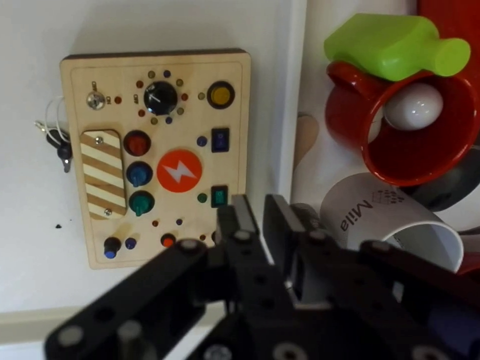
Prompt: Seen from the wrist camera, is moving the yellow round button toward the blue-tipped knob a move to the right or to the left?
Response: left

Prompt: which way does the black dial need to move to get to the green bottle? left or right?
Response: right

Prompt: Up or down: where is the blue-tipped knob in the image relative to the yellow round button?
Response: down

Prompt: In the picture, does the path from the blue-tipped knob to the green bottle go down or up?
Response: up

